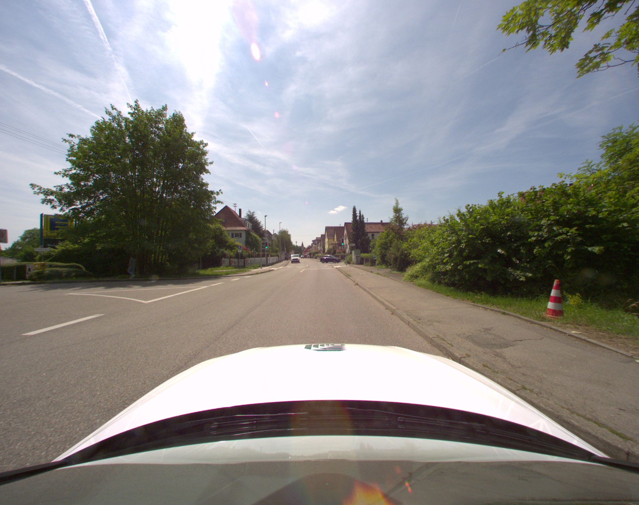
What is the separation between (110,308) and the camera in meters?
7.61

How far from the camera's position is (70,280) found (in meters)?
17.7

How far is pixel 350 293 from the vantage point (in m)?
9.51

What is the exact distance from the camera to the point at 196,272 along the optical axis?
921 inches

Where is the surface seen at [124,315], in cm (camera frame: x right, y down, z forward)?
(-515, 165, 659)

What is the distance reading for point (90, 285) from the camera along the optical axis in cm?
1387

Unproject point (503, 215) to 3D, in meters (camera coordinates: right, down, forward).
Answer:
(5.62, -1.10, 7.46)

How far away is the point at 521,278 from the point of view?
6510mm

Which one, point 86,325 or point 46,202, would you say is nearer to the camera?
point 86,325

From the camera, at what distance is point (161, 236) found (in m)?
23.2

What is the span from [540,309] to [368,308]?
3.54 m

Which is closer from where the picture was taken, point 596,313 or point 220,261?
point 596,313

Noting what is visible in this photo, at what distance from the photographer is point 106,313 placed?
22.9ft

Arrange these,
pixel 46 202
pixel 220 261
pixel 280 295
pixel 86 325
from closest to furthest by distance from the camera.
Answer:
pixel 86 325 < pixel 280 295 < pixel 46 202 < pixel 220 261

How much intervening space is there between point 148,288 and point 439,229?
45.9 feet

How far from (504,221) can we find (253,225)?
211 feet

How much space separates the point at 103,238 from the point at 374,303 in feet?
67.2

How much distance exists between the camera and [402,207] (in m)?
25.6

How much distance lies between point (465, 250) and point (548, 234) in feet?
6.46

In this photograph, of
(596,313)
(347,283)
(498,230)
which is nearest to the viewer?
(596,313)

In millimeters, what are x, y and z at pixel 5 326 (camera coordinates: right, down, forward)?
(-7280, 1693, 5812)

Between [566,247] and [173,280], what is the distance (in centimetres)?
1963

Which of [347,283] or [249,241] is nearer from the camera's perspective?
[347,283]
